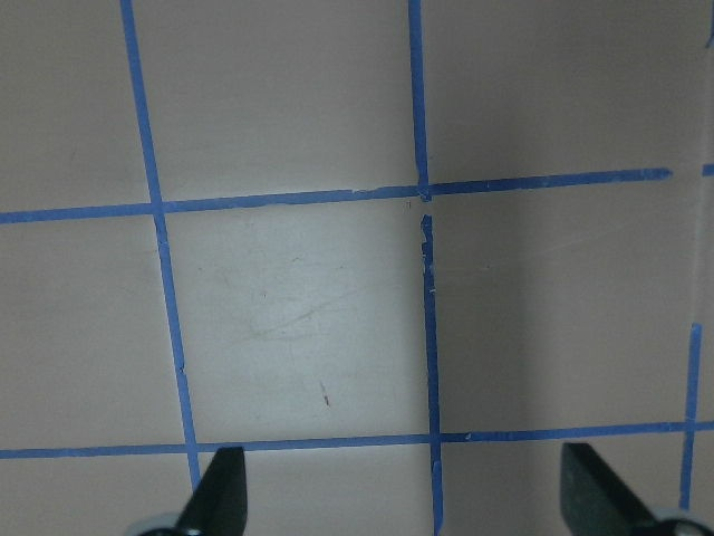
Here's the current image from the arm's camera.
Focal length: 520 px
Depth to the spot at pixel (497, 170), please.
about 44.5 cm
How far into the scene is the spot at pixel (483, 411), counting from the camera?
about 49.1 cm
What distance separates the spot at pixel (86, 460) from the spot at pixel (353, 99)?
about 43.7 cm
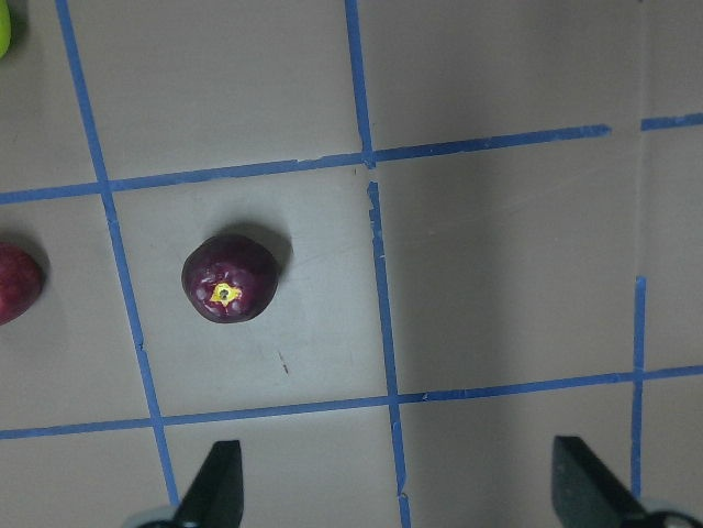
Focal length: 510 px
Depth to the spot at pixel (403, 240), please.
about 46.6 cm
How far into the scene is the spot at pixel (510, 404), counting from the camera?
about 50.5 cm
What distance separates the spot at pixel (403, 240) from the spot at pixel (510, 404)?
about 19.8 cm
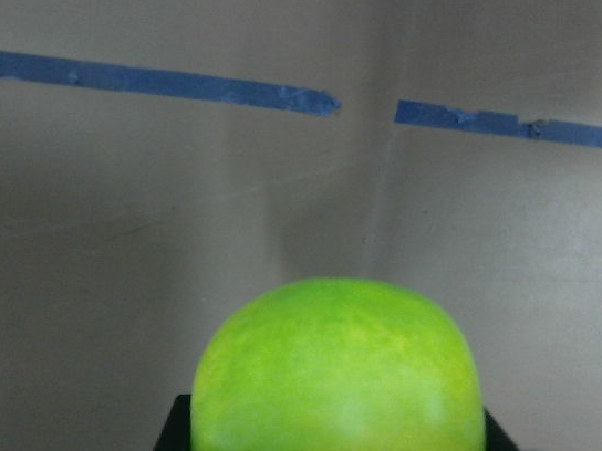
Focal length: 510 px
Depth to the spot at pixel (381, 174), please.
about 23.1 cm
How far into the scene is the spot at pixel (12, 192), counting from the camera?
about 20.1 cm
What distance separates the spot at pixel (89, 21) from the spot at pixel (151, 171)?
about 6.1 cm
